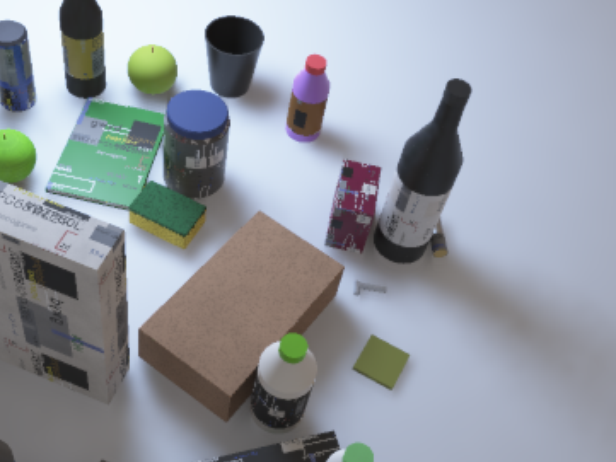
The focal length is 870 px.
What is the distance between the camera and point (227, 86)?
4.354ft

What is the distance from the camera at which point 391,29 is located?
1.51 m

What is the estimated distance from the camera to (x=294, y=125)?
4.254 feet

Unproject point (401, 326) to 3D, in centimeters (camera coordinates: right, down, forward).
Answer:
(12.3, 12.5, 114.8)

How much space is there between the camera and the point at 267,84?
54.44 inches

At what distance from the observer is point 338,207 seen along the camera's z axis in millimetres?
1140

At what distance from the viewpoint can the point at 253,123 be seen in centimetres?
132.8

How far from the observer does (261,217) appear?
1135mm

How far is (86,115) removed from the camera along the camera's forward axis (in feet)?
4.18

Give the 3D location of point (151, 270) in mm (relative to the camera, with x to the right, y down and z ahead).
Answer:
(-206, 51, 1144)

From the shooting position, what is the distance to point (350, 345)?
44.10 inches

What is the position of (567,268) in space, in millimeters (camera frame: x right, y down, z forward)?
(370, 53, 1247)
